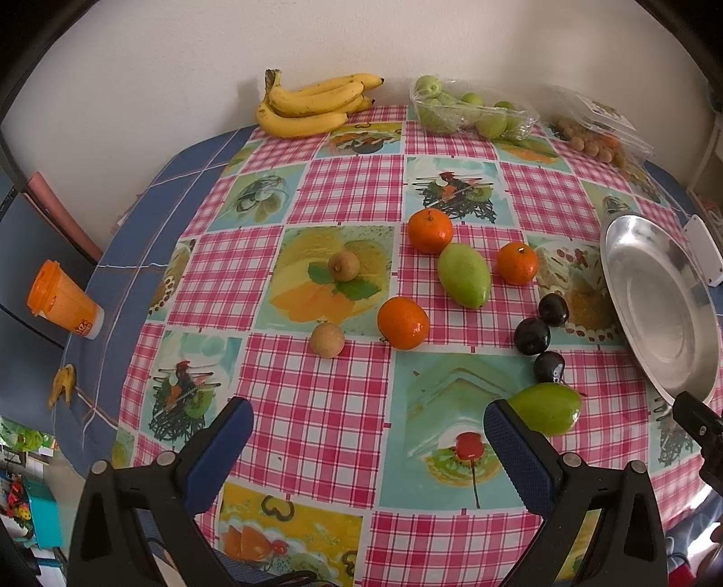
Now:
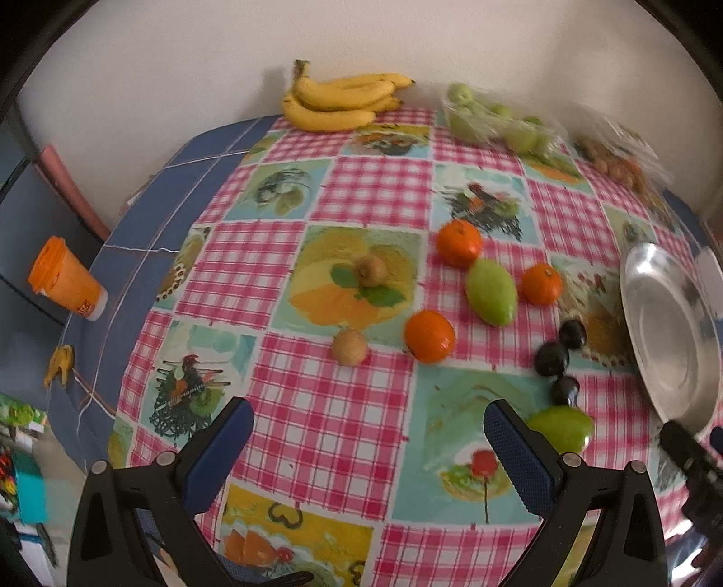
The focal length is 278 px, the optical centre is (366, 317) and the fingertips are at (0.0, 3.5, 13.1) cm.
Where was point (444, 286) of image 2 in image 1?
[418, 274]
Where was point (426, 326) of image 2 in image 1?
[398, 313]
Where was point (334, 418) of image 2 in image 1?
[317, 410]
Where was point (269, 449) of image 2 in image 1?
[258, 444]
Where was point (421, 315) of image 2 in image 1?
[393, 302]
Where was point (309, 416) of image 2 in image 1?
[293, 410]
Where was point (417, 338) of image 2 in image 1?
[390, 325]
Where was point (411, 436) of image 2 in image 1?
[393, 423]
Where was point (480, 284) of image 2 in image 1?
[450, 268]
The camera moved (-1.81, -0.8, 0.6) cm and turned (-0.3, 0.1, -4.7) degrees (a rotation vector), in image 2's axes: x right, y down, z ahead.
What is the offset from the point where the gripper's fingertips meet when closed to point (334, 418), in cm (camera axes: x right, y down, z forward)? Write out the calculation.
Same point in image 1: (317, 410)
Lens distortion: small
Without the rotation = (317, 410) rotated by (0.3, -0.1, 4.7) degrees = (309, 404)
Shift in x = 309 - 334 = -25 px
Pixels from centre = 309 - 366 = -57 px
Depth = (focal length × move right - pixels from centre × move ahead) / shift = (278 × (-1.81) - (-57) × 0.6) / (-25) = (-503.18 - (-34.2)) / (-25) = -468.98 / (-25) = 18.8 cm
Right of the camera ≈ -2.2 cm
Down from the camera ≈ 7.2 cm
From the fingertips = (right, down, depth) - fingertips = (-2.2, 7.2, 18.8) - (0.0, 3.5, 13.1) = (-2.2, 3.7, 5.7) cm
If I closed now, would that point be between the fingertips? no
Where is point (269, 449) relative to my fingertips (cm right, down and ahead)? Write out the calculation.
Same point in image 1: (258, 444)
Lens distortion: too large to triangulate
Estimated depth ≈ 17.5 cm
Right of the camera ≈ -6.9 cm
Down from the camera ≈ 9.5 cm
From the fingertips = (right, down, depth) - fingertips = (-6.9, 9.5, 17.5) - (0.0, 3.5, 13.1) = (-6.9, 6.0, 4.4) cm
If I closed now, would that point be between the fingertips? no
